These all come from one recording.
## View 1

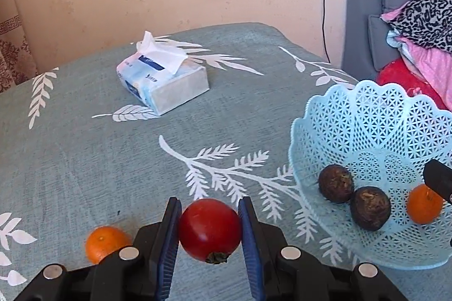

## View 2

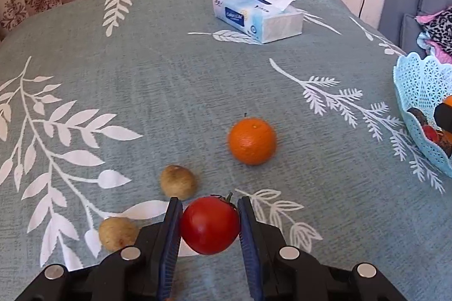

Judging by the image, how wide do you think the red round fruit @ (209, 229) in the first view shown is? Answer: ~2.7 centimetres.
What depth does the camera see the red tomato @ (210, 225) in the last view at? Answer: ~10.1 centimetres.
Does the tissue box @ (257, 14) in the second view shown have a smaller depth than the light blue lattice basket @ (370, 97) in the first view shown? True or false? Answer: False.
